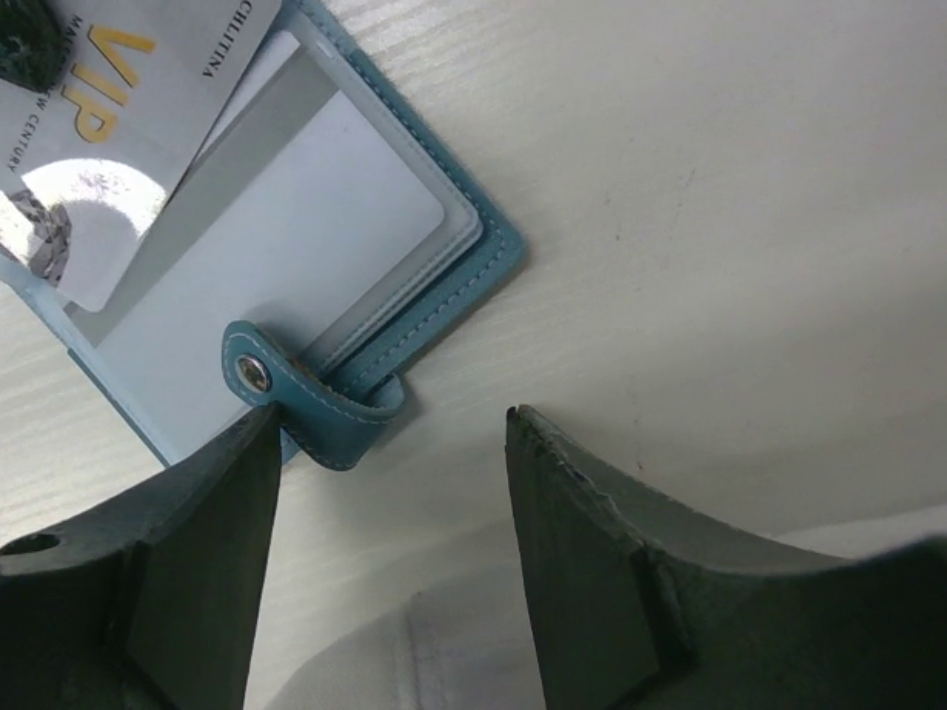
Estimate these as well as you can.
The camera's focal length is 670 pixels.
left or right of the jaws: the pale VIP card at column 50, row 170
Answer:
Left.
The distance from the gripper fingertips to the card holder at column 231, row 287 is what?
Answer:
Approximately 4.6cm.
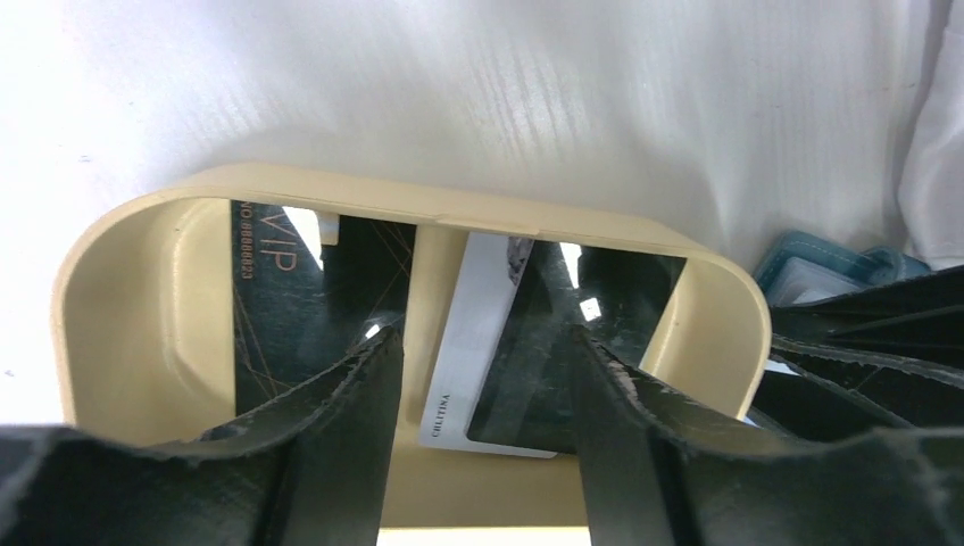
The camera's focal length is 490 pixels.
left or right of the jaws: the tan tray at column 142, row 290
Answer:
Left.
